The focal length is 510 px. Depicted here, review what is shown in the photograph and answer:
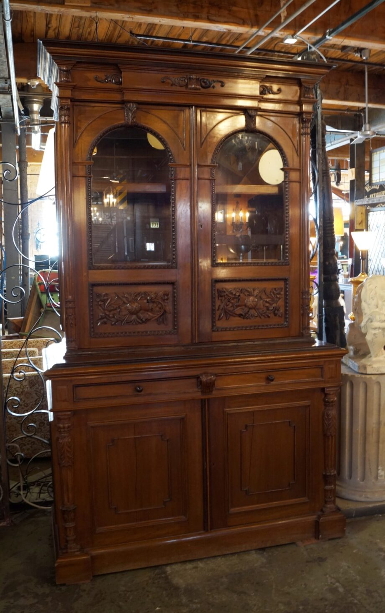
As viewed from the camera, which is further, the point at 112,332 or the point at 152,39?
the point at 152,39

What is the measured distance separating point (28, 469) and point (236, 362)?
1711 millimetres

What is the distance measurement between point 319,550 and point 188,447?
78 cm

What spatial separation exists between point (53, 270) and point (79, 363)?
5.09 m

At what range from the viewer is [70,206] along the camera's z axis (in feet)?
6.97

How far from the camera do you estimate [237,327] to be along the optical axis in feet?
7.77

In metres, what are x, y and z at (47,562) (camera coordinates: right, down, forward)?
(-0.64, 1.13, 2.24)

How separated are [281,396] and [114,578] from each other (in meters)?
1.06

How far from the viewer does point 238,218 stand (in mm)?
2363

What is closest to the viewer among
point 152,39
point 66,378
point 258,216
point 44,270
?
point 66,378

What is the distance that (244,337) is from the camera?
2381 mm

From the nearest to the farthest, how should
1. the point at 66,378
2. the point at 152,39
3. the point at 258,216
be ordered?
1. the point at 66,378
2. the point at 258,216
3. the point at 152,39

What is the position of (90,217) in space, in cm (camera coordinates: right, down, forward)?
(-44, -38, 217)

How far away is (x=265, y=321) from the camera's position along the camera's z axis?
7.89 ft

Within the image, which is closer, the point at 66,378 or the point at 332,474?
the point at 66,378

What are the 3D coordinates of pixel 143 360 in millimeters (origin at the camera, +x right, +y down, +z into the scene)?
(-206, 230, 2150)

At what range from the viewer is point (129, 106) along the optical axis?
2146 mm

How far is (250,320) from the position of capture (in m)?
2.39

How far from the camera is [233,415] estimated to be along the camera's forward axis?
89.8 inches

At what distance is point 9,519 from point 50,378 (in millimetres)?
1024

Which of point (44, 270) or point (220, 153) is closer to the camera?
point (220, 153)

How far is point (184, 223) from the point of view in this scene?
2.26m

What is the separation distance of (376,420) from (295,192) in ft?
4.10
